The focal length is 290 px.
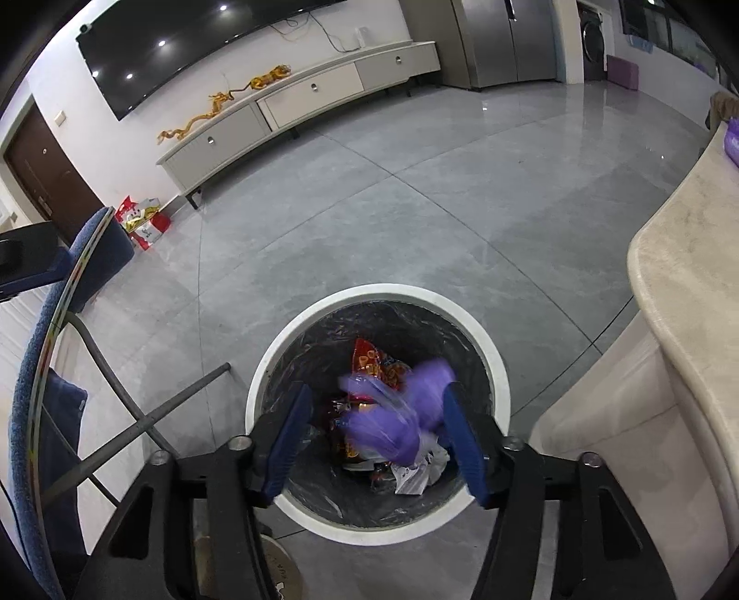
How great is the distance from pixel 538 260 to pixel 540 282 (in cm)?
6.5

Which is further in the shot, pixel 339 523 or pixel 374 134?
pixel 374 134

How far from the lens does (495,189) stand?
0.729 metres

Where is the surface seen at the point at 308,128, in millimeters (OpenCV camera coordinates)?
(-436, -1212, 1525)

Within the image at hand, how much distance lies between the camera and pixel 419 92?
57.65 inches

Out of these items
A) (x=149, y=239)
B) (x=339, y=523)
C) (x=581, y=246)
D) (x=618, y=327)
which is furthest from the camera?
(x=149, y=239)

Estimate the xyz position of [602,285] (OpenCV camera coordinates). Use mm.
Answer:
(505, -65, 485)

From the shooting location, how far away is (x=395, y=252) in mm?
690

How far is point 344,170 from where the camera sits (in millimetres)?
1012

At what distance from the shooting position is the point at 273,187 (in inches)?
44.35

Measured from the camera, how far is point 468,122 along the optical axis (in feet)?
3.398

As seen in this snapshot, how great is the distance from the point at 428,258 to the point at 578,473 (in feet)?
2.053

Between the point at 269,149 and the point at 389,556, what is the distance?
6.531 ft

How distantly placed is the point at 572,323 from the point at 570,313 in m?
0.024

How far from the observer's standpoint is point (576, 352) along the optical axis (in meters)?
0.439

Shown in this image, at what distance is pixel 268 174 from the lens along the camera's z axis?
4.089 feet

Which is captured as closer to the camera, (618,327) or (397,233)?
(618,327)

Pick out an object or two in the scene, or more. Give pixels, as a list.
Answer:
- purple wrapper (407, 411)
